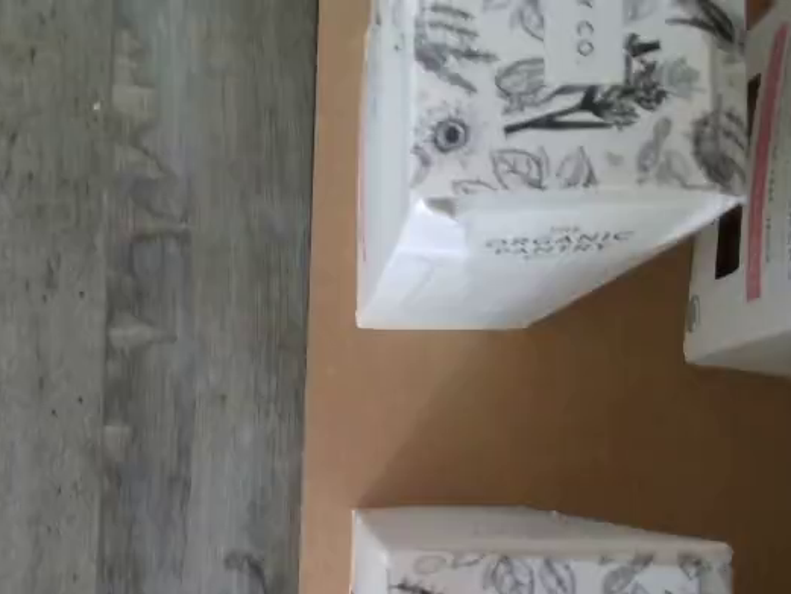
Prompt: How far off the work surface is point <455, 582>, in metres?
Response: 0.19 m

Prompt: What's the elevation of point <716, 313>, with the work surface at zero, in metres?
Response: 0.03 m

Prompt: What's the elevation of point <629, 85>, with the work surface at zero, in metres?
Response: 0.19 m

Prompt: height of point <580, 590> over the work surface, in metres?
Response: 0.19 m

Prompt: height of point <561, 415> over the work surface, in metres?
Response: 0.00 m

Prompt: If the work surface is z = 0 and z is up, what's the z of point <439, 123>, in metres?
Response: 0.18 m

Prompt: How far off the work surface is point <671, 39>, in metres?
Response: 0.19 m

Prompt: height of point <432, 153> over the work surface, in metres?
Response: 0.18 m

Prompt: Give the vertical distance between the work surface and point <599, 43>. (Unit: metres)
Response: 0.19 m

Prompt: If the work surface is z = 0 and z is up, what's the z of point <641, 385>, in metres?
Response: 0.00 m

